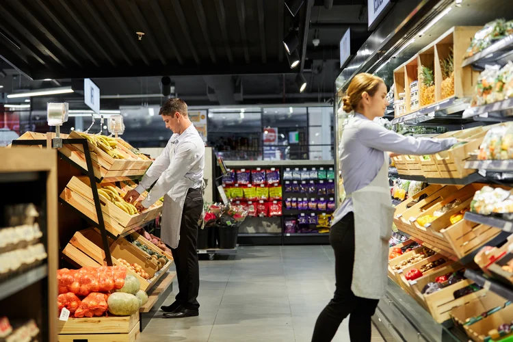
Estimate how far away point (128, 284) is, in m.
4.008
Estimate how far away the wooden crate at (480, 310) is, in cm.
281.4
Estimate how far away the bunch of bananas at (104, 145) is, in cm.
441.4
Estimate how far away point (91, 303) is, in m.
3.719
